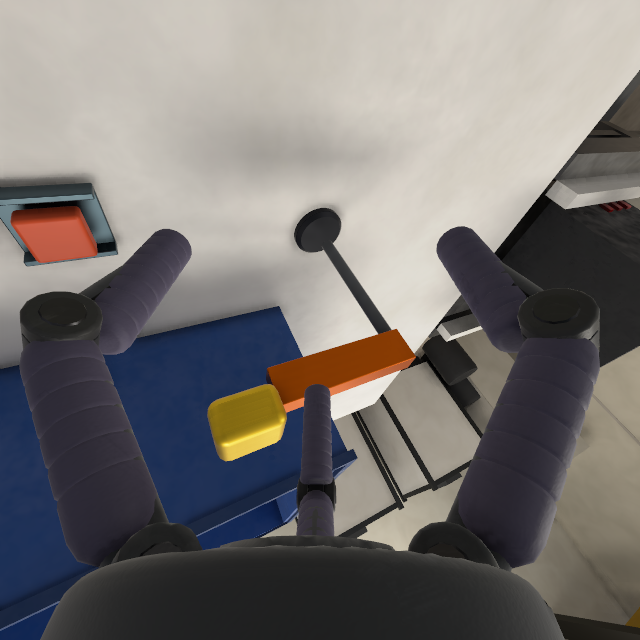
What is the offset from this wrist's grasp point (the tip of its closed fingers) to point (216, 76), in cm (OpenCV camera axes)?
(-13.3, -31.1, 27.3)

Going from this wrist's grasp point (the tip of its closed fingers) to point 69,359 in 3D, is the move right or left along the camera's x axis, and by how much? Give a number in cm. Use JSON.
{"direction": "left", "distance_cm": 4.8}

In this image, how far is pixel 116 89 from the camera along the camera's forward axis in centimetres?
37.2

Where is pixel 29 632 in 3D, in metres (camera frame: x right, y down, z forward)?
(-1.149, 1.236, 1.223)

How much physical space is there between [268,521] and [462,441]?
3.017 metres

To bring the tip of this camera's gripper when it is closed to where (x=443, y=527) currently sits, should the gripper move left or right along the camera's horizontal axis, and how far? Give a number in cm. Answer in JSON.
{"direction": "right", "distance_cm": 2.2}

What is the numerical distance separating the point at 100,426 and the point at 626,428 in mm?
5267

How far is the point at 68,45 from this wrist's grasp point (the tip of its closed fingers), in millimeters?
439

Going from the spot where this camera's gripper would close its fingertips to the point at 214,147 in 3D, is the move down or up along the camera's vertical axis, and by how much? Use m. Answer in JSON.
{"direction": "up", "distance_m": 0.255}

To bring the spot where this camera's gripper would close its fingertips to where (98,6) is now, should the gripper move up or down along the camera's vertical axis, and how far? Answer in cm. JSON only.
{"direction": "up", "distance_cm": 31.6}

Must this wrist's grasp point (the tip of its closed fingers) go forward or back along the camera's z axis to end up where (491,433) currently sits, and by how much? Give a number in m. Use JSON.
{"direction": "back", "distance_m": 0.071}

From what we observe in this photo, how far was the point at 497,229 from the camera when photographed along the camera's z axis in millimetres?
1028

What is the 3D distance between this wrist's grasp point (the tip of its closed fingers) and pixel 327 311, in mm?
847

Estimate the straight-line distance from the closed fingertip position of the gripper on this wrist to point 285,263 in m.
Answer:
0.616

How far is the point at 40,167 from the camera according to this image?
1.309 ft

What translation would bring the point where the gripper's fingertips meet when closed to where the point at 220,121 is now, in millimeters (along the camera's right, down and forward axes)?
(-141, -279, 314)

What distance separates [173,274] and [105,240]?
517 mm

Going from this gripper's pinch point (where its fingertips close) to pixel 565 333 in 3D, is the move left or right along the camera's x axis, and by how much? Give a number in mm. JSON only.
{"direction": "right", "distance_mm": 51}

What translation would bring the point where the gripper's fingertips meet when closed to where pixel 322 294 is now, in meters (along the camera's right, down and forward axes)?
(0.009, -0.068, 0.762)

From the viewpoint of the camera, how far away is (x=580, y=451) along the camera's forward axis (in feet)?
12.460
